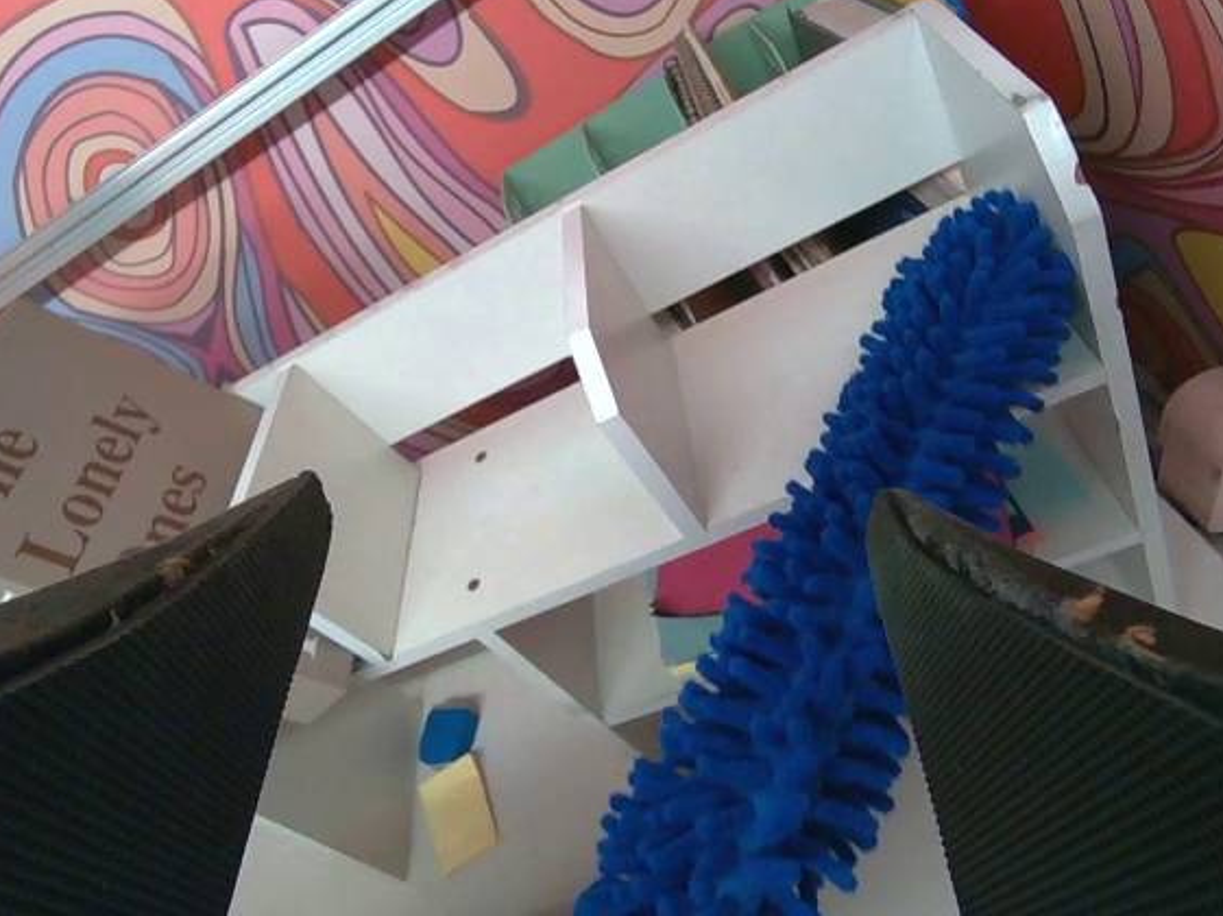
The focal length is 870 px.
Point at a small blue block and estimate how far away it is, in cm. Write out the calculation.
Location: (450, 729)
Edges: (449, 707), (449, 762)
Apparent size = 762 - 707 = 55 px
Real size ~ 4.3 cm
Distance from the camera = focal length * real size / apparent size = 870 * 4.3 / 55 = 68.0 cm
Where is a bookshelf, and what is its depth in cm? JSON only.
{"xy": [513, 544], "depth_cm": 46.6}
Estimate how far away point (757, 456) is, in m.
0.42
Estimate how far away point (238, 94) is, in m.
0.63
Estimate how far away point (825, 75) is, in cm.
39.9
